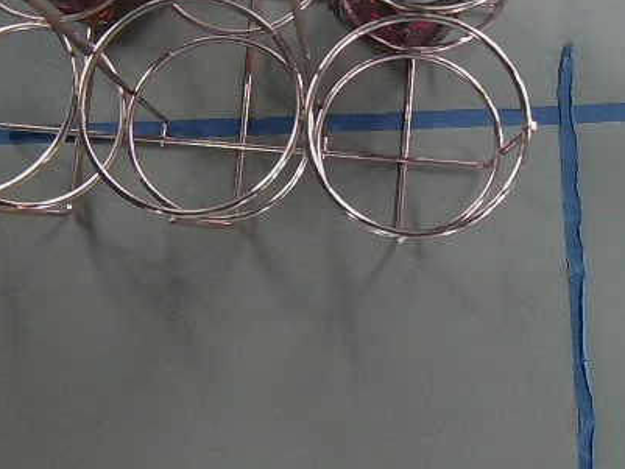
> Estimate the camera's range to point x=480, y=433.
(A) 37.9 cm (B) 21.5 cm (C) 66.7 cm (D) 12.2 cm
(A) 37.9 cm
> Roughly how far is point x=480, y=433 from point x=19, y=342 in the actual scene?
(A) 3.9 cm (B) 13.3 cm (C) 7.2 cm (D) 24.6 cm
(D) 24.6 cm
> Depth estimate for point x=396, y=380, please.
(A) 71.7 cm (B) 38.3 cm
(B) 38.3 cm
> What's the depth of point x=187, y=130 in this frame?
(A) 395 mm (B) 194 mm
(A) 395 mm
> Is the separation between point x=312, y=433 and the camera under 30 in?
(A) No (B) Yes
(B) Yes
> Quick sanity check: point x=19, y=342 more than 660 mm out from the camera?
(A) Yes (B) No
(B) No
